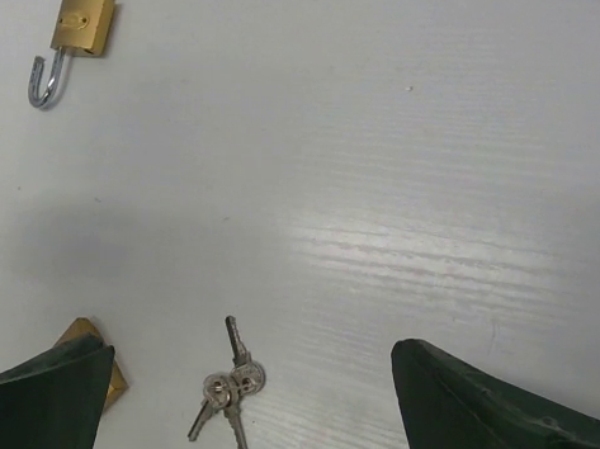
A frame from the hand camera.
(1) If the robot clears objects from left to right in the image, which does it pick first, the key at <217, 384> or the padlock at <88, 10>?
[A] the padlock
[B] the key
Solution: A
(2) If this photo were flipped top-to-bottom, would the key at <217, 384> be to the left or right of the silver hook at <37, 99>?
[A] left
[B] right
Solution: B
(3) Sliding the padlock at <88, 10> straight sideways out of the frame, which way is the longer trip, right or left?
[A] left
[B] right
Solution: B
